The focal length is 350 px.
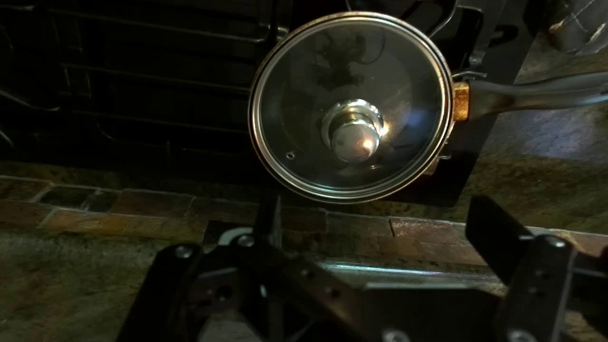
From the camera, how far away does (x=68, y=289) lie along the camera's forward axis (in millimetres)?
353

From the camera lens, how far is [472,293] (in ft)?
0.311

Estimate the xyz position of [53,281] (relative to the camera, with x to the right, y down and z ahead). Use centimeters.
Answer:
(-25.2, 10.9, 34.9)

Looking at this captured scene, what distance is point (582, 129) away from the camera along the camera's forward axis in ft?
1.494

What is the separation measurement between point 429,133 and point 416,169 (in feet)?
0.135

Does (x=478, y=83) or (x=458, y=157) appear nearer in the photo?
(x=478, y=83)

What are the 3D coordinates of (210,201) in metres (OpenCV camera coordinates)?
(-0.137, 0.041, 0.501)

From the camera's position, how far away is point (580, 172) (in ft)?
1.619

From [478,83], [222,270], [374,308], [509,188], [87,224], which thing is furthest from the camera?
[509,188]

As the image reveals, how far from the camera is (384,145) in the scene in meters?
0.358

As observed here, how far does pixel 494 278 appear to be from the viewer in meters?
0.446

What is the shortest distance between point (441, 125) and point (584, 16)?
0.183 m

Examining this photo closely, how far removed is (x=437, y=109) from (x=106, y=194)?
17.29 inches

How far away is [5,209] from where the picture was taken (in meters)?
0.436

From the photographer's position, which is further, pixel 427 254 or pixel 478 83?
pixel 427 254

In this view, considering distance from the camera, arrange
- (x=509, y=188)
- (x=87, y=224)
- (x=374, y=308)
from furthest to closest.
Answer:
1. (x=509, y=188)
2. (x=87, y=224)
3. (x=374, y=308)

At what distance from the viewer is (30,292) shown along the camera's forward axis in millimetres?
353

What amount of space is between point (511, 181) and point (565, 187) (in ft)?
0.281

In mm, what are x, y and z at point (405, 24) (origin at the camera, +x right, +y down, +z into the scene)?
(85, -125, 296)

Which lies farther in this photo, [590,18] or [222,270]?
[590,18]

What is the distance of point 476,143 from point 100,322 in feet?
1.617

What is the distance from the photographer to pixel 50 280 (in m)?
0.347

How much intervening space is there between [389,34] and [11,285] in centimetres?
43.7
